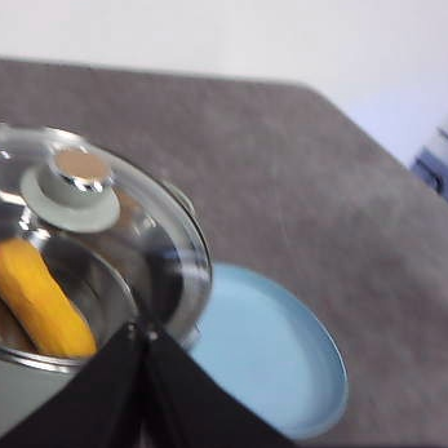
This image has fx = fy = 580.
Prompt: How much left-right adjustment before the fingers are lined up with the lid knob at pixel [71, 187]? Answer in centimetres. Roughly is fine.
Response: Best guess: 4 cm to the left.

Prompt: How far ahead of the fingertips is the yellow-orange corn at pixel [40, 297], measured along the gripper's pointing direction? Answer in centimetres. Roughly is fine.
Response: That'd be 26 cm.

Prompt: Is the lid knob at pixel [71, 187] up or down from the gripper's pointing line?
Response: In the tool frame, the vertical direction toward the lid knob at pixel [71, 187] is down.

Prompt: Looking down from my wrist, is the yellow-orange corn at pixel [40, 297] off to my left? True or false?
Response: true

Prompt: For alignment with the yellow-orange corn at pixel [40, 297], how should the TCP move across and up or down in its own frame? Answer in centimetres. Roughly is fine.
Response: The gripper should go 7 cm to the left and 13 cm down.

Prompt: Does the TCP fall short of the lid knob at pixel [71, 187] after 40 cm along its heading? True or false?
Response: false

